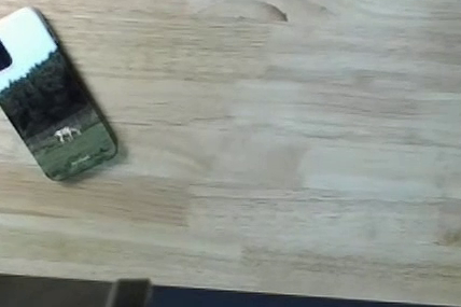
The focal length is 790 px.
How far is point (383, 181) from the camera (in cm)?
72.1
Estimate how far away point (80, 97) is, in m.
0.683
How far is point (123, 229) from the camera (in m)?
0.759
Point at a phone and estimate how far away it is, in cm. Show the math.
Location: (22, 65)
Endpoints: (8, 118), (76, 74)
Size in pixels = sqrt((76 - 8)**2 + (118 - 74)**2) = 81 px
Actual size ~ 7.3 cm
Distance = focal length * actual size / size in pixels = 790 * 7.3 / 81 = 71.2 cm
